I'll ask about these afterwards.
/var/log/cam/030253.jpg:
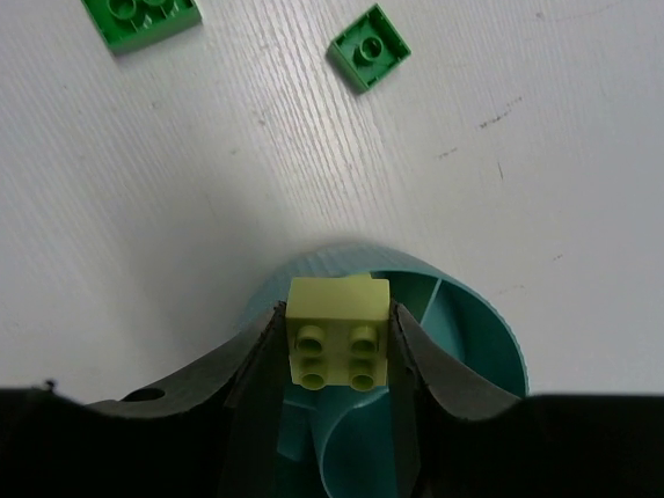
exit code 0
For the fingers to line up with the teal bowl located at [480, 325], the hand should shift 6.6 centimeters to the right.
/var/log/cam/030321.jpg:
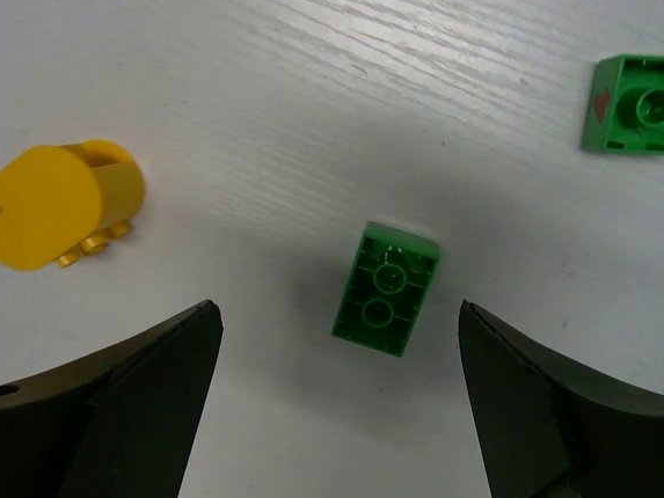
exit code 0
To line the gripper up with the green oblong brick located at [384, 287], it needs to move 1.6 centimeters to the right.
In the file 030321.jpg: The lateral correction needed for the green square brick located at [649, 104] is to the right.
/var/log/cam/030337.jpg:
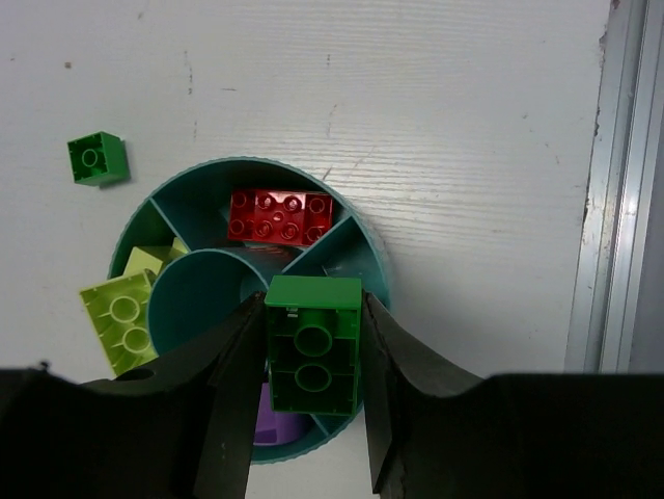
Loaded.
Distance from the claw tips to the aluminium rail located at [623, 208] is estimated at 22.2 centimeters.
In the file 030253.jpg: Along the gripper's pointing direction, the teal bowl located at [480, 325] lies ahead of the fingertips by 3.6 centimeters.
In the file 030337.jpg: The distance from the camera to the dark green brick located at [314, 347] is 13.9 centimeters.
